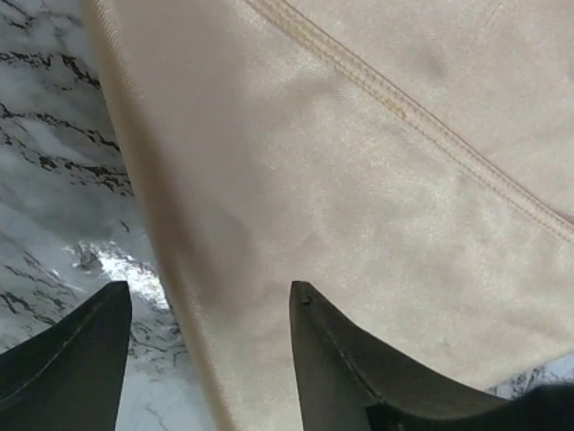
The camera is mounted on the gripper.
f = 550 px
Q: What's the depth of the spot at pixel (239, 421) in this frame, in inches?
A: Around 8.5 inches.
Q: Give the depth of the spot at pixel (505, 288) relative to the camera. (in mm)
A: Estimated at 238 millimeters.
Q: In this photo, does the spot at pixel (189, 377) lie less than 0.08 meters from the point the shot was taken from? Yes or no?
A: no
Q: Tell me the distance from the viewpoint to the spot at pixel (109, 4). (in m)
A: About 0.137 meters from the camera.
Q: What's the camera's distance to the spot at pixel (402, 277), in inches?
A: The camera is 8.4 inches from the spot at pixel (402, 277).
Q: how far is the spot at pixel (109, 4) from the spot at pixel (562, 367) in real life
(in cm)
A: The distance is about 27.9 centimeters.
